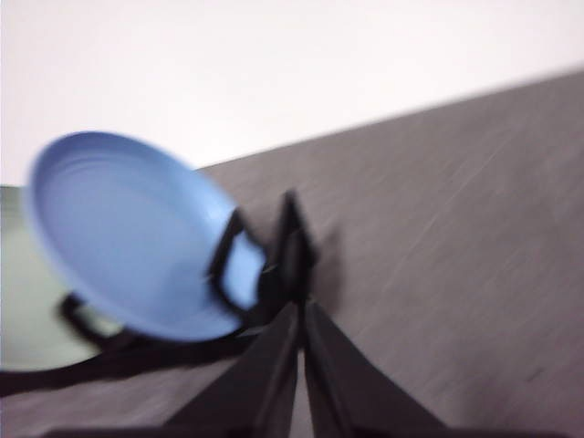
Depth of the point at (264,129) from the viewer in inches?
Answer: About 28.0 in.
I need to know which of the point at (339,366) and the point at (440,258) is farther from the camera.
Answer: The point at (440,258).
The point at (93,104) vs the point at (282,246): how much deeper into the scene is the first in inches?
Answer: About 16.6 in.
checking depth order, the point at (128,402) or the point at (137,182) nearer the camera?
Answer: The point at (128,402).
